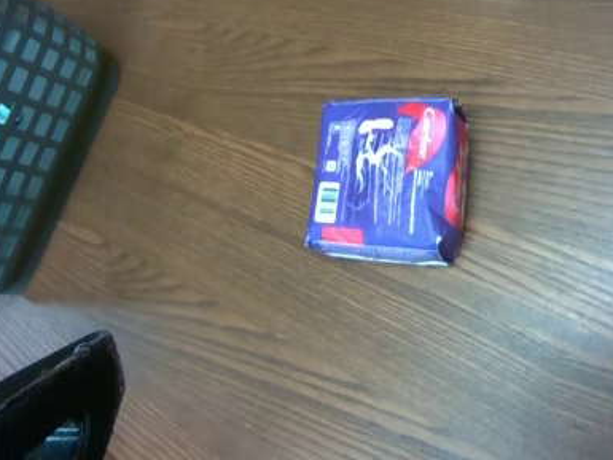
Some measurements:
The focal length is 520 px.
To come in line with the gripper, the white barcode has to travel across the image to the right.
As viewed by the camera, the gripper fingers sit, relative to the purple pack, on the left.
